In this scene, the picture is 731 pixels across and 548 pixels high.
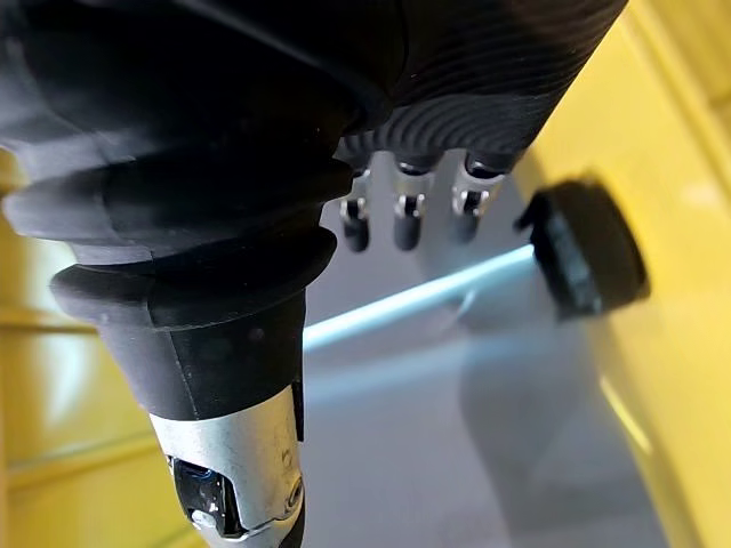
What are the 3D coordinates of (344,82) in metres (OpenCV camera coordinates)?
(-0.002, -0.036, 0.062)

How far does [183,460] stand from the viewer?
3.25 inches

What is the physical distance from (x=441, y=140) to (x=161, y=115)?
0.081 m

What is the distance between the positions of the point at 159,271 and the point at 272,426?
1.88 inches

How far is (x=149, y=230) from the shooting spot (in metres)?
0.052

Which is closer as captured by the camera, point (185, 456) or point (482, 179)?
point (185, 456)

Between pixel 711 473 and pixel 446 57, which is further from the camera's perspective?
pixel 711 473

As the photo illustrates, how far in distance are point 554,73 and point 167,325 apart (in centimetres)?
10.1

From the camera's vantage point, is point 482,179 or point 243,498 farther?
point 482,179

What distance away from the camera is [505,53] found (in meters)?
0.076

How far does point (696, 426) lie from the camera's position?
21.1 cm

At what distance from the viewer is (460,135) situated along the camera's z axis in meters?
0.103

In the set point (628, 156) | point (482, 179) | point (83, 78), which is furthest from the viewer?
point (628, 156)

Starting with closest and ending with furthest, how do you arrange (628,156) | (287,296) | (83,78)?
1. (83,78)
2. (287,296)
3. (628,156)

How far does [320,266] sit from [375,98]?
0.035m

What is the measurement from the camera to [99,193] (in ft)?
0.165

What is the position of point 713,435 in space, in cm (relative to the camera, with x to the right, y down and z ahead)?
(21.1, 8.8, 20.0)

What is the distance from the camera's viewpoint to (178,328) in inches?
2.44

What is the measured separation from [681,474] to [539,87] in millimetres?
279

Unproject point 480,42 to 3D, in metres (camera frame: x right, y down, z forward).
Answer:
(0.026, -0.051, 0.072)

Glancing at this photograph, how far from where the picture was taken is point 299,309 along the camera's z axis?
78mm

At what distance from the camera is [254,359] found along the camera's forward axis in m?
0.075
